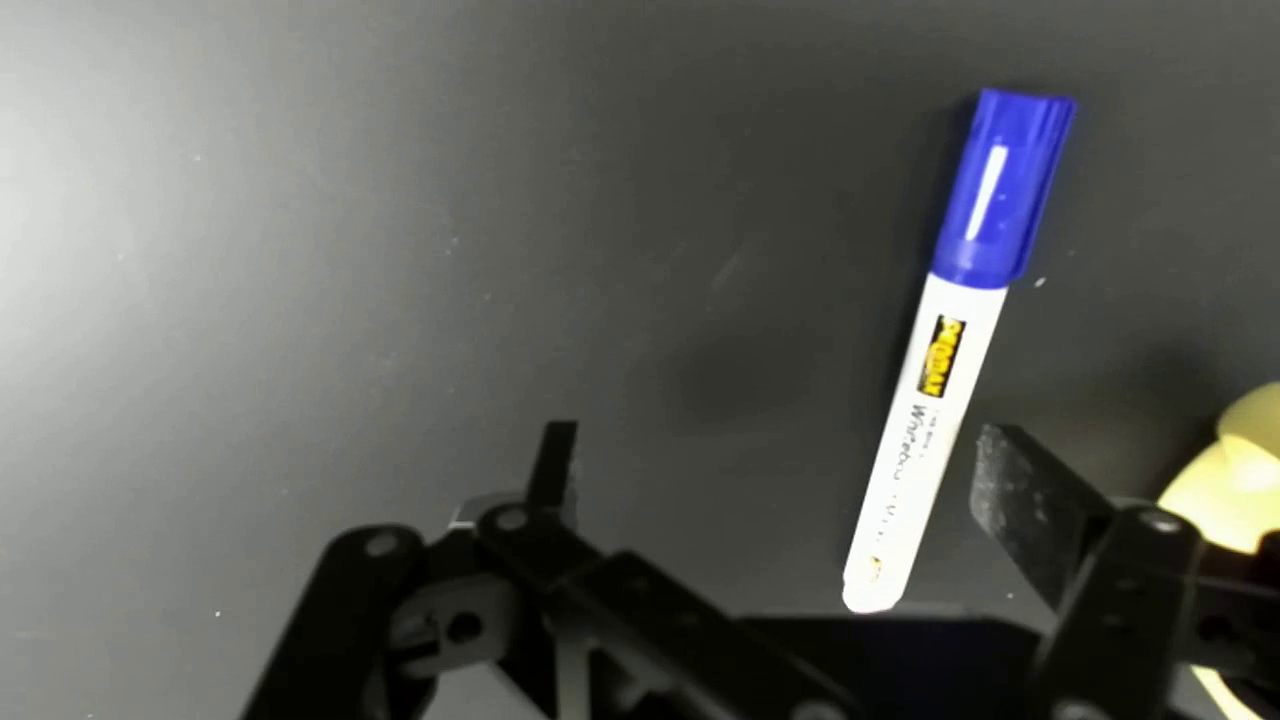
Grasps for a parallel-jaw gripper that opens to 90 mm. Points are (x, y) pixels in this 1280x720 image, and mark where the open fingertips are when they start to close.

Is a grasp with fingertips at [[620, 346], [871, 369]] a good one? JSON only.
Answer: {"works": false, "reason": "misses"}

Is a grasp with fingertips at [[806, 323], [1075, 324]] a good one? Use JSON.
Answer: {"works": true}

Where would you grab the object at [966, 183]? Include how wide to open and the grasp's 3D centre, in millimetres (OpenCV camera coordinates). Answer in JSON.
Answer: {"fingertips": [[847, 373], [1000, 388]], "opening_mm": 37, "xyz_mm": [66, 4, 174]}

